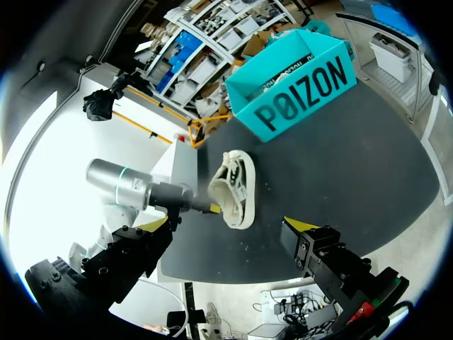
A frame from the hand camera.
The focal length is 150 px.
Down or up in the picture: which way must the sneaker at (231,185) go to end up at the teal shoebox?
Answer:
Up
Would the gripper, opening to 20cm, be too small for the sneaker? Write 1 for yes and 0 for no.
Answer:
0
